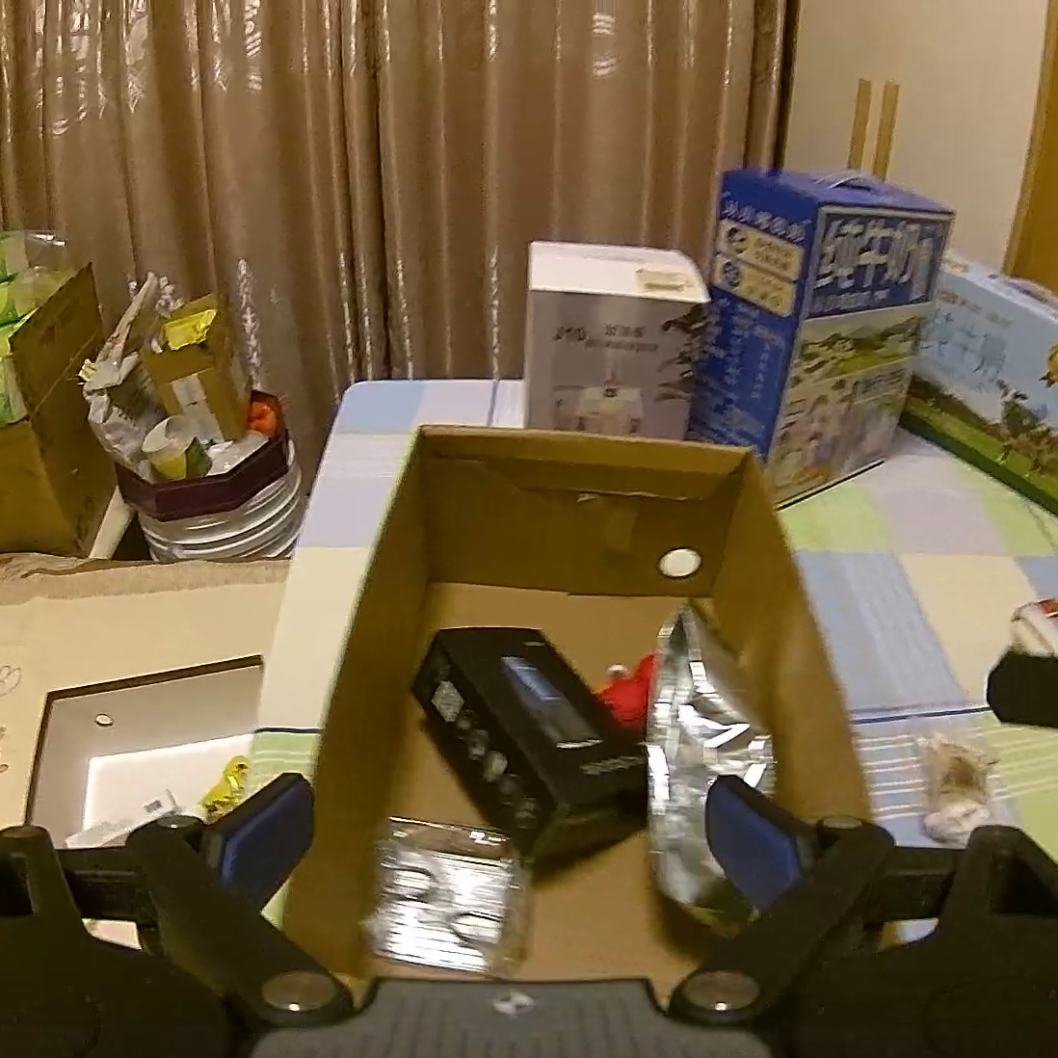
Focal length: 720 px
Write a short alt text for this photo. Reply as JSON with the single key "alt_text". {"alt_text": "A gripper reaches toward an open box of packaged items, with more boxes and a curtain behind."}
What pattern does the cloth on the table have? Pastel checks with stripes
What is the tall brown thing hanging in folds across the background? A curtain
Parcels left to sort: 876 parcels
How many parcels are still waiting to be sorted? There are 876 parcels left to sort.
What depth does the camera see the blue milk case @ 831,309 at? 47 cm
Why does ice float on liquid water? Ice floats because it is less dense than liquid water.
